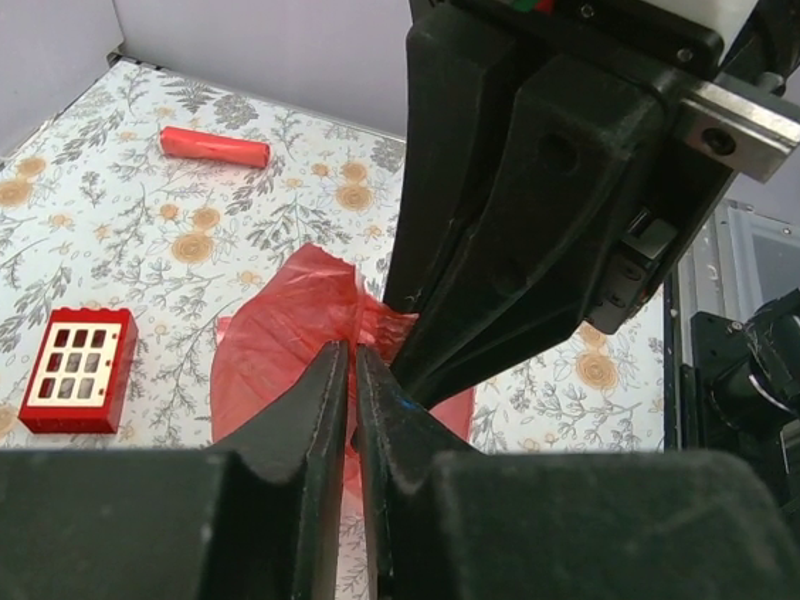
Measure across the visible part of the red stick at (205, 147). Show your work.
True size ≈ 12.0 cm
Edge pixels: (160, 140), (270, 158)
Size in pixels = √((270 − 160)² + (158 − 140)²) = 111 px
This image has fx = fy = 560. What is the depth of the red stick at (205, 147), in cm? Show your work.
Depth = focal length × true size ÷ size in pixels = 560 × 12.0 ÷ 111 = 60.5 cm
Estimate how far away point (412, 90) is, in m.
0.120
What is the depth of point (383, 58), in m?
0.657
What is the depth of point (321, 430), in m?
0.090
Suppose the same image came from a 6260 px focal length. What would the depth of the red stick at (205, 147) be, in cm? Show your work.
Depth = focal length × true size ÷ size in pixels = 6260 × 12.0 ÷ 111 = 676.8 cm
